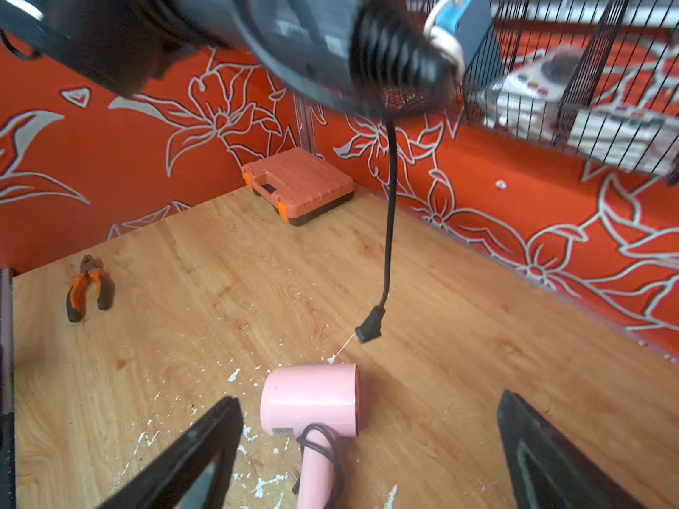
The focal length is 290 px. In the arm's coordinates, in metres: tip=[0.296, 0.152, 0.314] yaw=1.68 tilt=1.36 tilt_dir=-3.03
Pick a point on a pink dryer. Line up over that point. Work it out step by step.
Pink dryer: at (310, 403)
Spot straight below the gripper: below the image
Offset right in the image: about -0.064 m
Offset up in the image: about 0.105 m
Image right, in the arm's axes = (cos(yaw), sin(yaw)) = (cos(1.68), sin(1.68)) = (-0.109, 0.994)
Image up, in the arm's axes = (-sin(yaw), cos(yaw)) = (-0.994, -0.109)
Move = offset right * image right + offset up * image up = -0.064 * (-0.109, 0.994) + 0.105 * (-0.994, -0.109) = (-0.097, -0.075) m
Goal = tip + move = (0.296, 0.152) + (-0.097, -0.075) = (0.199, 0.077) m
Distance to move = sqrt((-0.097)^2 + (-0.075)^2) = 0.123 m
Lined up already (within 0.02 m)? 0.123 >= 0.02, so no
